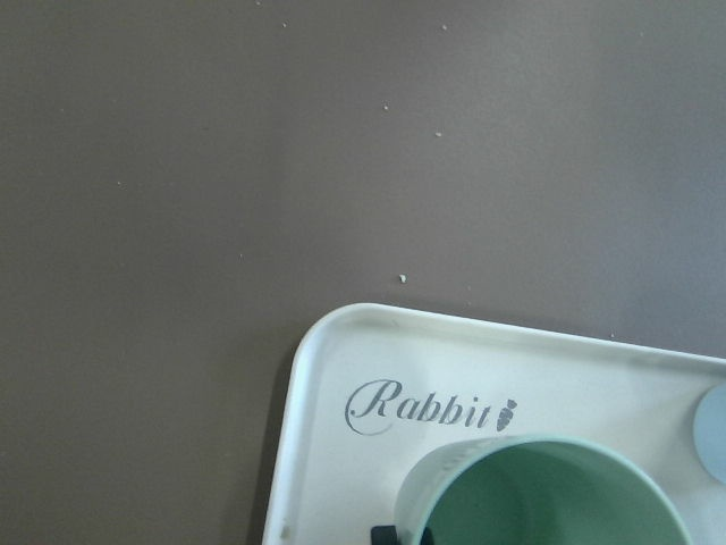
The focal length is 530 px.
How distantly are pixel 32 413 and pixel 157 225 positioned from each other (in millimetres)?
99

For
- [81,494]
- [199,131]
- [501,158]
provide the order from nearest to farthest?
[81,494]
[199,131]
[501,158]

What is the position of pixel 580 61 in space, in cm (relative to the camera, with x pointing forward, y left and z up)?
(30.4, -12.5, 12.3)

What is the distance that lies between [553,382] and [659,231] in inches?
4.33

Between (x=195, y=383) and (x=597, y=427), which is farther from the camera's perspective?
(x=597, y=427)

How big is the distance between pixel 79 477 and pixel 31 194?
12.9cm

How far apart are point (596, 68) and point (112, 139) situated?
0.265 meters

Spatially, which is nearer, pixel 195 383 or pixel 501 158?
pixel 195 383

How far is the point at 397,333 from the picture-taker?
0.264 metres

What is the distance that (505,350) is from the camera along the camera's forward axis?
0.274 metres

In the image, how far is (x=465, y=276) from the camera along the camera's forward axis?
0.276 metres

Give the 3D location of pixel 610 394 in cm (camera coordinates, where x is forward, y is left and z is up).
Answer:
(28.2, -13.2, -6.4)

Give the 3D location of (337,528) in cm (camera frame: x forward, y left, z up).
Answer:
(24.8, 1.2, -11.9)

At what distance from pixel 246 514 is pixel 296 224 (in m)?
0.139

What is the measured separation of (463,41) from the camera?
0.955ft

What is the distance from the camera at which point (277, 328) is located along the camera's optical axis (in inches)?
10.03

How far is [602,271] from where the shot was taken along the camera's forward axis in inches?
11.48

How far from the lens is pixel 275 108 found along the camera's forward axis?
0.267 metres

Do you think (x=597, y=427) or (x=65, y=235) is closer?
(x=65, y=235)

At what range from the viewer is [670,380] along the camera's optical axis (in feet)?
0.951

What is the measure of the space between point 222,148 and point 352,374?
128 mm

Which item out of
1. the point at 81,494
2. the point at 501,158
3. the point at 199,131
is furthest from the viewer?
the point at 501,158

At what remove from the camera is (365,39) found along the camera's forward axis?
0.280 meters
